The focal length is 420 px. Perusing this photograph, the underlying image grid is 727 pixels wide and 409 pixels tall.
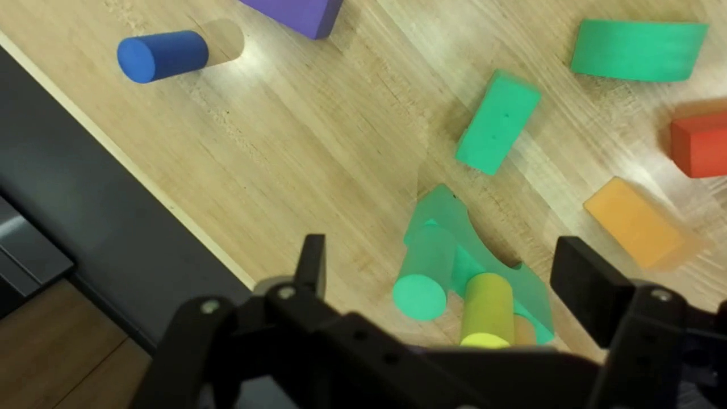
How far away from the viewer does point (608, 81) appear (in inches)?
13.03

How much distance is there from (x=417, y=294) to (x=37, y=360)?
7.655ft

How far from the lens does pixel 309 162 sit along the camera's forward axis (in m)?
0.44

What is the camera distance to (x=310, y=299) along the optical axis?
0.11 meters

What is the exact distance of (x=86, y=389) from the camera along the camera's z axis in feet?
6.55

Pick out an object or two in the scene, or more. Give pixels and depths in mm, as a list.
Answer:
- yellow cylinder (488, 307): 318 mm

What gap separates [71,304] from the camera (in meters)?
2.13

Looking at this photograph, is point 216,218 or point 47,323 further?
point 47,323

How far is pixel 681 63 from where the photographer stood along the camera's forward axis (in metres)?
0.28

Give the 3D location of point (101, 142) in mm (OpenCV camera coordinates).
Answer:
(-321, -77, 511)

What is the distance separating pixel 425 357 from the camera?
0.293 feet

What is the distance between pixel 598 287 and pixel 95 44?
1.734ft

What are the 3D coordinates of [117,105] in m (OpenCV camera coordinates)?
(-0.285, -0.115, 0.482)

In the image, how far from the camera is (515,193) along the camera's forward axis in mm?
393

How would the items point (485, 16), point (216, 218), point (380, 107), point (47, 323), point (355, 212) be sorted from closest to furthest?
1. point (485, 16)
2. point (380, 107)
3. point (355, 212)
4. point (216, 218)
5. point (47, 323)

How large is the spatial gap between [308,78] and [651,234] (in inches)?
12.84

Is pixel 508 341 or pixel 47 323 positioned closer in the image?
pixel 508 341

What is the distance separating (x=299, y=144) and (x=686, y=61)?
0.33 m
